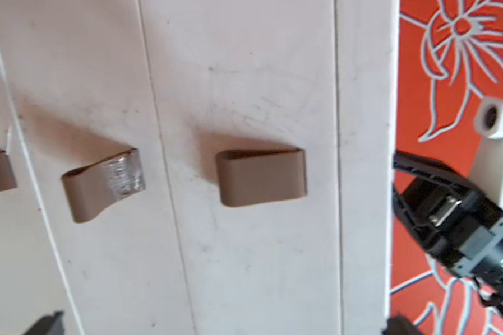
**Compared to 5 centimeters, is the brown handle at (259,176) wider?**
Nope

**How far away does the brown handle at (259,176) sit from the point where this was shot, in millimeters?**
I'd estimate 154 millimeters.

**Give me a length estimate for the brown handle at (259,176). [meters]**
I'd guess 0.04 meters.

